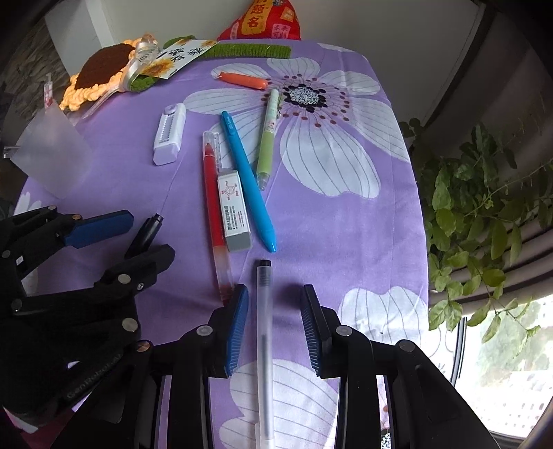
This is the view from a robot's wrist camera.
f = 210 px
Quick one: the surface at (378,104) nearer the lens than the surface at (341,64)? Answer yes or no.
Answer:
Yes.
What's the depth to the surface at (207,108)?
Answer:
0.186 m.
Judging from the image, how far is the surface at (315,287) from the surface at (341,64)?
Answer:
0.317 m.
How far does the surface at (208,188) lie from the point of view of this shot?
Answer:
0.144 m.
